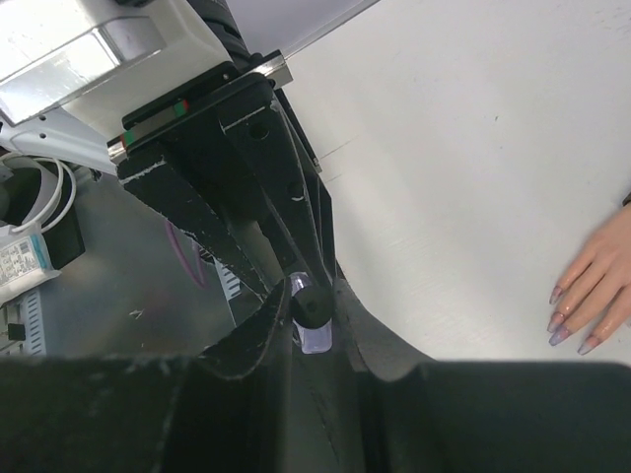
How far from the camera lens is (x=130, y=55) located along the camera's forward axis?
9.6 cm

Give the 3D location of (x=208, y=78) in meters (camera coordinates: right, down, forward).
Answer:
(-0.041, -0.061, 0.144)

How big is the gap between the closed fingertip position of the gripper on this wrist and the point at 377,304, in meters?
0.343

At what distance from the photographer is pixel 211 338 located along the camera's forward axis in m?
0.531

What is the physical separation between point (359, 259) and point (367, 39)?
361 mm

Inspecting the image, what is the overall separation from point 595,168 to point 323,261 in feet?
1.377

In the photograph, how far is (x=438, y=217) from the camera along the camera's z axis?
0.485 m

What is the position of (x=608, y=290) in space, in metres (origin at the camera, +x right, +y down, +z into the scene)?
(0.293, 0.049, 0.382)

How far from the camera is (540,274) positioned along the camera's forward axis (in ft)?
1.404

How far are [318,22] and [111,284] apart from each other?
581 millimetres

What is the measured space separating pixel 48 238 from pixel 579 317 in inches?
31.10

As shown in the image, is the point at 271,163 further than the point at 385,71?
No

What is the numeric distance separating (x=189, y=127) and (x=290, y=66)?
562 millimetres

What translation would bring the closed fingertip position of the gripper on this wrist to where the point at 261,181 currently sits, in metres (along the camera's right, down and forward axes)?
(-0.021, -0.042, 0.010)

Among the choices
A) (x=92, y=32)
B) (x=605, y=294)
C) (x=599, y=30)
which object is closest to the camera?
(x=92, y=32)

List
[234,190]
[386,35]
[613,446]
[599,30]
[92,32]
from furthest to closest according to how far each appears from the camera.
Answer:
[386,35]
[599,30]
[234,190]
[92,32]
[613,446]

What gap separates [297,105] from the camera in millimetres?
615

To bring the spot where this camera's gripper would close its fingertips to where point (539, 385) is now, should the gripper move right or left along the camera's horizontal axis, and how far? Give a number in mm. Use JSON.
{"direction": "right", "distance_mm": 21}

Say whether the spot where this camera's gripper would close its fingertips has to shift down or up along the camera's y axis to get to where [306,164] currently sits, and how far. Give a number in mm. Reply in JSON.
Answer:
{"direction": "up", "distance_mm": 54}

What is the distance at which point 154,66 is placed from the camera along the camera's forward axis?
129 mm

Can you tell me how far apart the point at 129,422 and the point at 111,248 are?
692 mm

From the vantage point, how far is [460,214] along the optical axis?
477 mm

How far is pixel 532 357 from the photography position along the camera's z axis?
0.407m

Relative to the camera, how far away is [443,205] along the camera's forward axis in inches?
19.20

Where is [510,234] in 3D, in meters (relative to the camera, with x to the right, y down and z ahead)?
(0.228, -0.009, 0.451)

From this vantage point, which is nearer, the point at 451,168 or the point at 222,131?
the point at 222,131

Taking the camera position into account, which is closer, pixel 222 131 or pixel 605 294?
pixel 222 131
